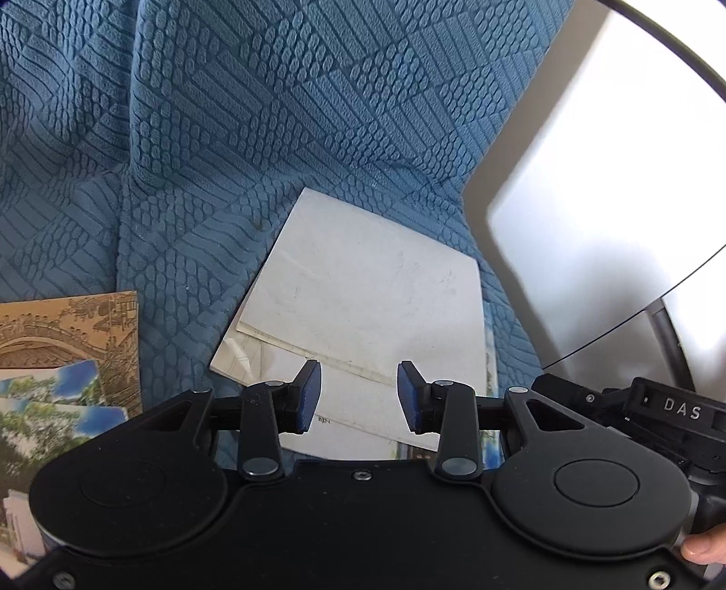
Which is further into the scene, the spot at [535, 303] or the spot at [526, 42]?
the spot at [535, 303]
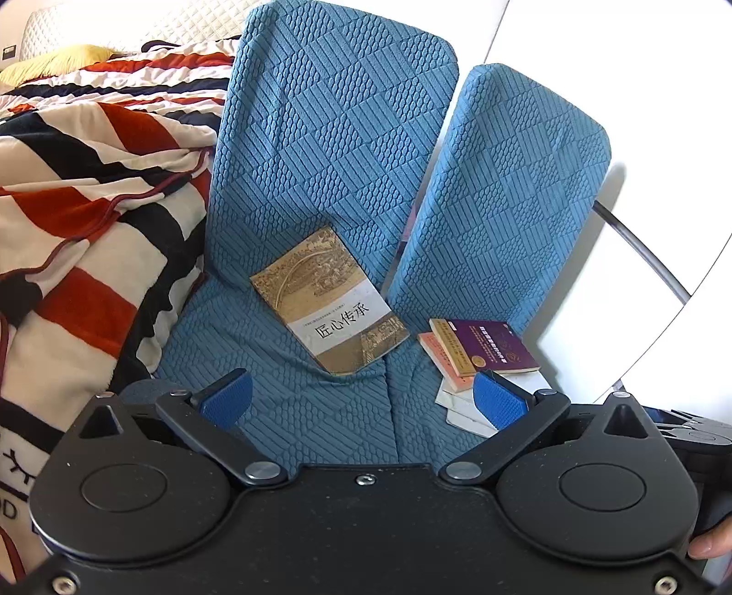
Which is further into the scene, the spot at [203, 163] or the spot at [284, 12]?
the spot at [203, 163]
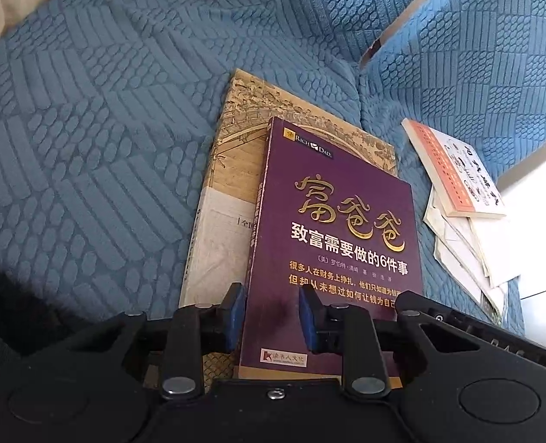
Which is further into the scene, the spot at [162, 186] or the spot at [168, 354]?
the spot at [162, 186]
